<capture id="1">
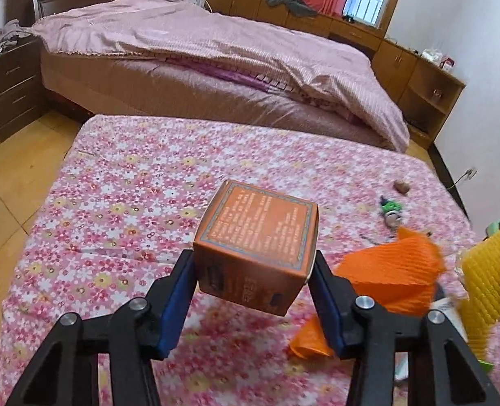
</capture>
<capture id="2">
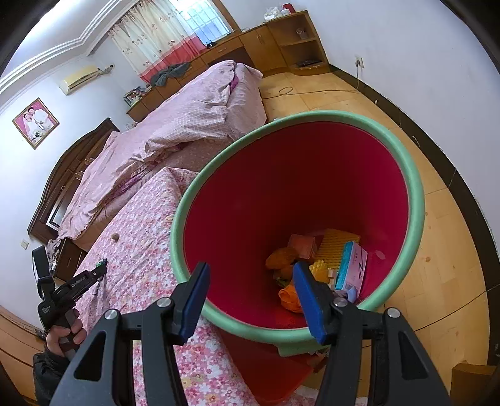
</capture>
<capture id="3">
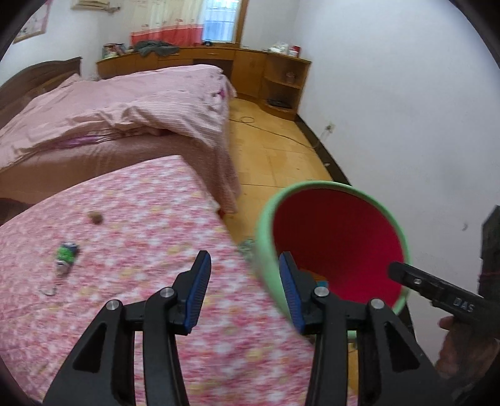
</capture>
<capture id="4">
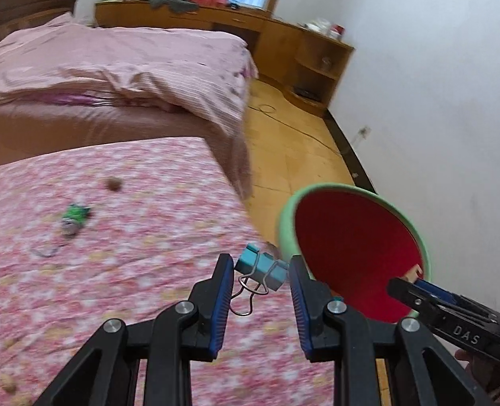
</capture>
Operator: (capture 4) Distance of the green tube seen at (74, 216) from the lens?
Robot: 8.4 in
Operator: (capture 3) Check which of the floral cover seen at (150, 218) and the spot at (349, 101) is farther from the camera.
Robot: The spot at (349, 101)
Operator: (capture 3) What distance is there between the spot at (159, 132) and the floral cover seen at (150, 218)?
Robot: 18.1 in
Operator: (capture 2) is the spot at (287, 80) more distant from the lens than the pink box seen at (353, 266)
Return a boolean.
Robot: True
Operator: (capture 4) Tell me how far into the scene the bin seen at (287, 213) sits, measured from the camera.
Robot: 11.4 in
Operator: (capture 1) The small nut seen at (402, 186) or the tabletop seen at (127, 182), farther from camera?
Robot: The small nut
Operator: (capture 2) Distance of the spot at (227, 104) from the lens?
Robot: 27.5 in
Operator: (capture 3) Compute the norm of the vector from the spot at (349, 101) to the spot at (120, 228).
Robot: 59.0 in
